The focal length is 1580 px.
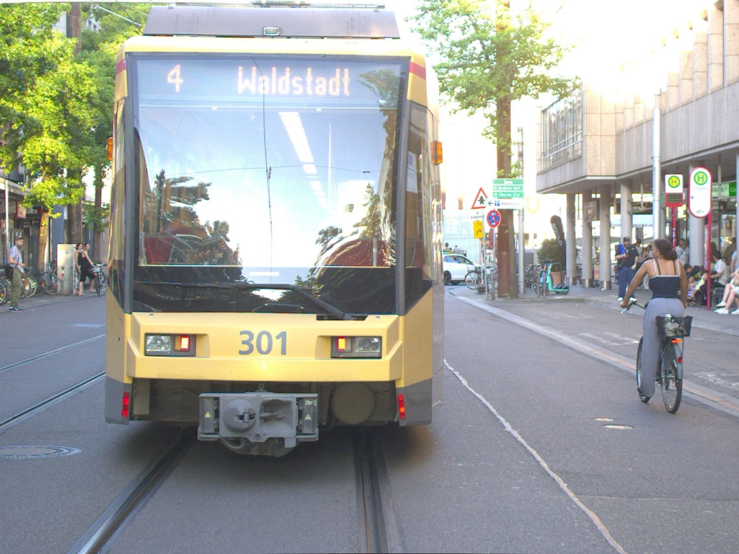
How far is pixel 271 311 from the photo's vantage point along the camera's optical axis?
33.2 ft

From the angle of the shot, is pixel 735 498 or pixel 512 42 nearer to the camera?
pixel 735 498

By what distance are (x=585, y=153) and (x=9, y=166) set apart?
803 inches

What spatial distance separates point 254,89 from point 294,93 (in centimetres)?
27

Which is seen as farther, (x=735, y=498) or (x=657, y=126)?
(x=657, y=126)

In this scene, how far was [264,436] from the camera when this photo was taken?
963 cm

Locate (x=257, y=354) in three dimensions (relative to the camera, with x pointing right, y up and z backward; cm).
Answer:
(-70, -49, -993)

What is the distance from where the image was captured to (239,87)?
1067 cm

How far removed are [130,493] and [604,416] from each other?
21.3ft

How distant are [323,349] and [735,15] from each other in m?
31.1

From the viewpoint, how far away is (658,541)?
8.55 metres

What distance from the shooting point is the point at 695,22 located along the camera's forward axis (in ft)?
139

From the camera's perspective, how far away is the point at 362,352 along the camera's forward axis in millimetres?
10088

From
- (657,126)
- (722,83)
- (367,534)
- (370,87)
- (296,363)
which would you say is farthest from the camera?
(657,126)

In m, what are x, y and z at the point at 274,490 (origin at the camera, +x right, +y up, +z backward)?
(-0.61, -1.35, -10.11)

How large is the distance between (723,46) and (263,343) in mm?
32829

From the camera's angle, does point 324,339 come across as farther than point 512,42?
No

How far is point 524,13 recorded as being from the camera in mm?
51769

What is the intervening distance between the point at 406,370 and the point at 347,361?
1.25ft

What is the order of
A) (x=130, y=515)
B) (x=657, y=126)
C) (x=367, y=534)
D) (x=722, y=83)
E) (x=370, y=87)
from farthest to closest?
(x=657, y=126) → (x=722, y=83) → (x=370, y=87) → (x=130, y=515) → (x=367, y=534)

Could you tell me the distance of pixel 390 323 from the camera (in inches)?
403

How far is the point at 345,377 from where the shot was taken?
9936mm

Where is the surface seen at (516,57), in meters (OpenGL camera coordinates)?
(4.65, 6.90, -50.07)
